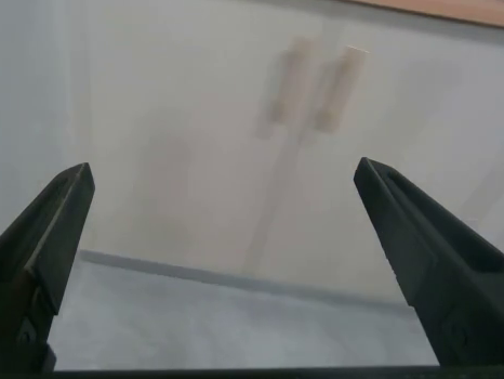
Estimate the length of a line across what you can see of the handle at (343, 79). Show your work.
Physical span ≈ 14.0 cm
Edge pixels: (324, 130), (356, 47)
Span in the image = √((356 − 324)² + (130 − 47)²) = 89 px
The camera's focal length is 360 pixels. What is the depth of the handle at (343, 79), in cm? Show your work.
Depth = focal length × physical span / span in the image = 360 × 14.0 / 89 = 56.6 cm
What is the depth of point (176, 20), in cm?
52.7
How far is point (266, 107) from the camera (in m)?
0.60
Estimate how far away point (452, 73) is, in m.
0.55
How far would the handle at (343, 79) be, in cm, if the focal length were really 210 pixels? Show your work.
Depth = focal length × physical span / span in the image = 210 × 14.0 / 89 = 33.0 cm
